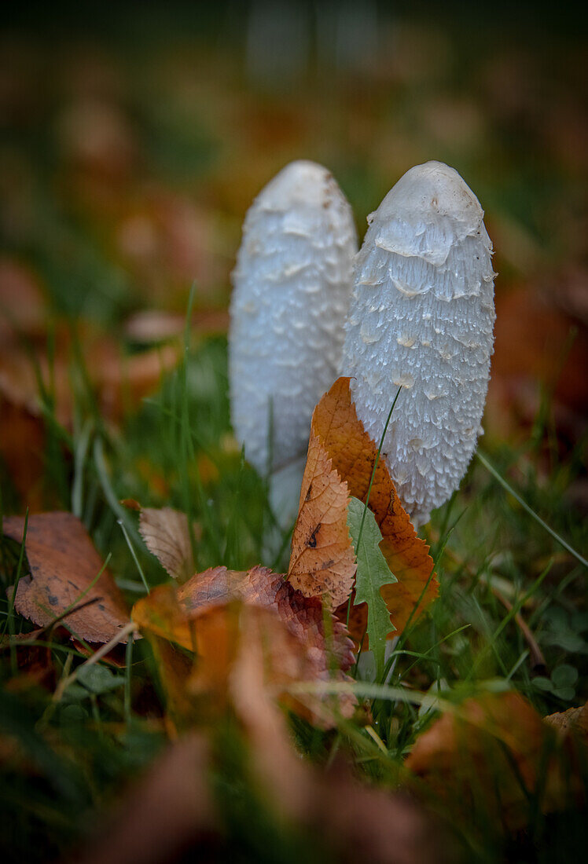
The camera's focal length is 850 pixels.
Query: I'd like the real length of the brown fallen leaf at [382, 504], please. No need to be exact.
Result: 7 centimeters
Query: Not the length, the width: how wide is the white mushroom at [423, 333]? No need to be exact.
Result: 4 centimeters
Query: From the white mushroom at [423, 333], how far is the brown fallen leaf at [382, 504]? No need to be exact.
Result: 5 centimeters
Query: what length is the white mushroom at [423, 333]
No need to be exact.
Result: 10 centimeters
